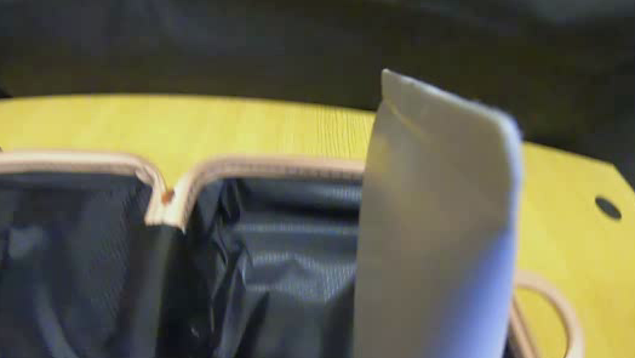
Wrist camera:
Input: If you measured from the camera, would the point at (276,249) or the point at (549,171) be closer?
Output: the point at (276,249)
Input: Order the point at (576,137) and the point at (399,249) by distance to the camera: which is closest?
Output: the point at (399,249)
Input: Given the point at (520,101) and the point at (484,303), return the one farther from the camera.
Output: the point at (520,101)
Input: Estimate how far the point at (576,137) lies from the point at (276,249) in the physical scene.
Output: ~49.6 centimetres
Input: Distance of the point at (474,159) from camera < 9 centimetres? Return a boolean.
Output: true
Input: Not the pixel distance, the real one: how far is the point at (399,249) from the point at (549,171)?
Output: ~51.5 centimetres
